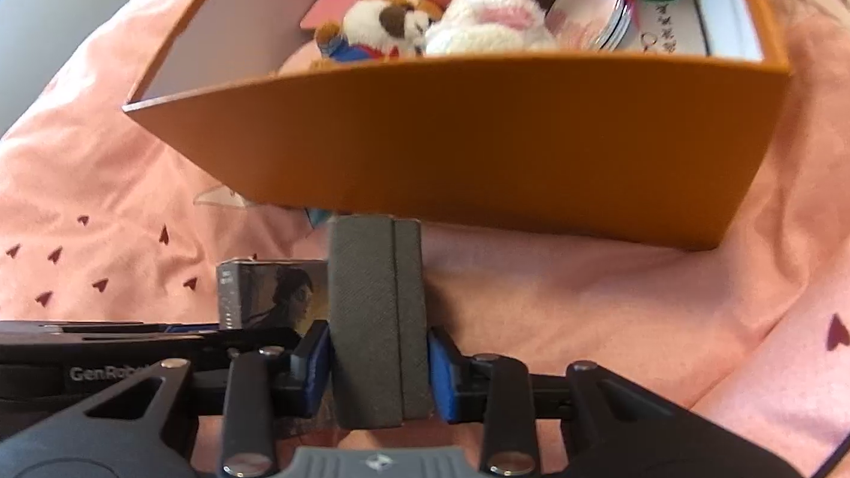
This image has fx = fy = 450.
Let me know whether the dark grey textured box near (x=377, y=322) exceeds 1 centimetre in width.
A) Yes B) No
A
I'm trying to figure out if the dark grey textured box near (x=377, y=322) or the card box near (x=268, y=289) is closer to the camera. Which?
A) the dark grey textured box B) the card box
A
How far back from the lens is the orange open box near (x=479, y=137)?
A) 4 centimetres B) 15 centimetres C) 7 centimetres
B
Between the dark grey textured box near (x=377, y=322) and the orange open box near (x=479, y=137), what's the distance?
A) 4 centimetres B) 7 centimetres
B
